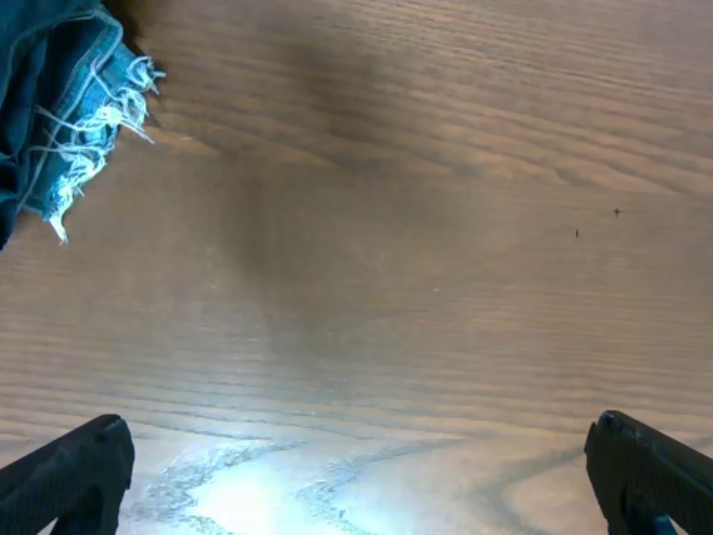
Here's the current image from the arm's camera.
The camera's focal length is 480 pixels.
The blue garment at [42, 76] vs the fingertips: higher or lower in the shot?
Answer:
higher
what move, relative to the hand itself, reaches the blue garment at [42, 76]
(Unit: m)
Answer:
left: 0.166 m, up: 0.052 m and forward: 0.195 m
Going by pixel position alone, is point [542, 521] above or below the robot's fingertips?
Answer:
below
